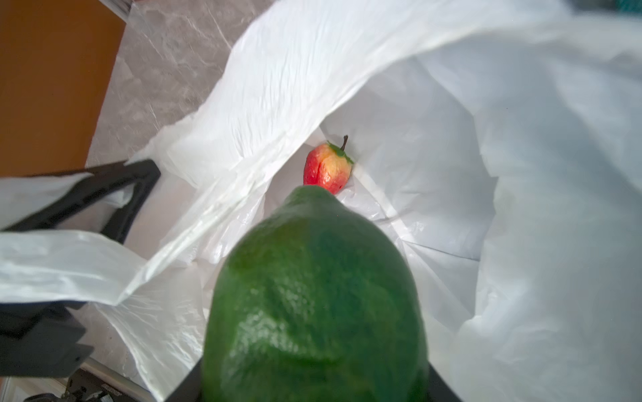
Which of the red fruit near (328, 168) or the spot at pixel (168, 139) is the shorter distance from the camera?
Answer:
The spot at pixel (168, 139).
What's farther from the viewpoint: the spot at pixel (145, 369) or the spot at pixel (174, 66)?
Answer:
The spot at pixel (174, 66).
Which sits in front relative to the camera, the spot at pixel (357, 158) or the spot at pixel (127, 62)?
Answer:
The spot at pixel (357, 158).
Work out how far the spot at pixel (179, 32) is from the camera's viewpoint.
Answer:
47.5 centimeters.
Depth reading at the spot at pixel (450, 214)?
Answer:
25.0 centimeters.
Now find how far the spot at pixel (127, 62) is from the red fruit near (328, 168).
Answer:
57.3 centimeters.
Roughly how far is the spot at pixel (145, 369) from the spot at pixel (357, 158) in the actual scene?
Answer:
26.9 centimeters.
